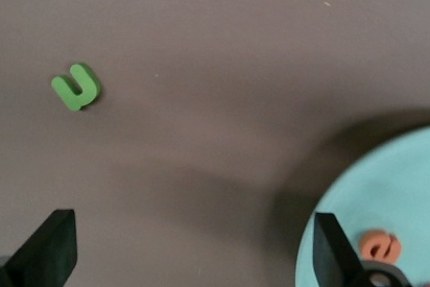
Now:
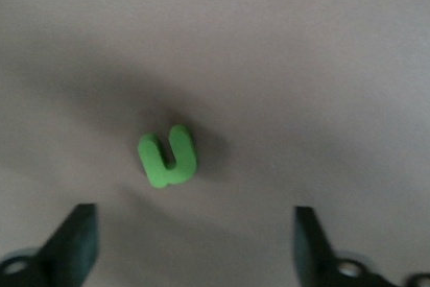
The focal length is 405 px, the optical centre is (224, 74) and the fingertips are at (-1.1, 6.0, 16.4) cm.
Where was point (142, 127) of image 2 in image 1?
[53, 72]
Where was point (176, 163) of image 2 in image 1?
[82, 89]
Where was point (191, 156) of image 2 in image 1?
[91, 82]
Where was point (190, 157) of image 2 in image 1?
[91, 83]
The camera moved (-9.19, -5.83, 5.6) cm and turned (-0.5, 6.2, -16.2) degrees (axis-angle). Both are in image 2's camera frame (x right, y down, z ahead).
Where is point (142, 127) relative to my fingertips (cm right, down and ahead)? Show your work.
In image 1: (53, 72)
Lens distortion: small
Without the rotation = (53, 72) rotated by (0.5, -6.2, 16.2) degrees = (8, 12)
Parallax in x = 8 - 142 = -134 px
Pixels from centre = 8 - 224 = -216 px
Depth = (focal length * move right - pixels from centre * move ahead) / parallax = (405 * (-9.19) - (-216) * 5.6) / (-134) = (-3721.95 - (-1209.6)) / (-134) = -2512.35 / (-134) = 18.7 cm
Right of the camera = (x - centre x) * depth / focal length = (142 - 224) * 18.7 / 405 = -3.8 cm
Down from the camera = (y - centre y) * depth / focal length = (127 - 74) * 18.7 / 405 = 2.4 cm
Offset = (right, down, depth) - fingertips = (-3.8, 2.4, 18.7) - (-1.1, 6.0, 16.4) = (-2.7, -3.6, 2.3) cm
If I closed now, would that point be between the fingertips? no
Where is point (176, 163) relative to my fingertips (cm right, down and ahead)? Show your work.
In image 1: (82, 89)
Lens distortion: small
Without the rotation = (82, 89) rotated by (0.5, -6.2, 16.2) degrees = (33, 38)
Parallax in x = 33 - 176 = -143 px
Pixels from centre = 33 - 224 = -191 px
Depth = (focal length * move right - pixels from centre * move ahead) / parallax = (405 * (-9.19) - (-191) * 5.6) / (-143) = (-3721.95 - (-1069.6)) / (-143) = -2652.35 / (-143) = 18.5 cm
Right of the camera = (x - centre x) * depth / focal length = (176 - 224) * 18.5 / 405 = -2.2 cm
Down from the camera = (y - centre y) * depth / focal length = (163 - 74) * 18.5 / 405 = 4.1 cm
Offset = (right, down, depth) - fingertips = (-2.2, 4.1, 18.5) - (-1.1, 6.0, 16.4) = (-1.1, -1.9, 2.1) cm
If I closed now, would that point be between the fingertips? no
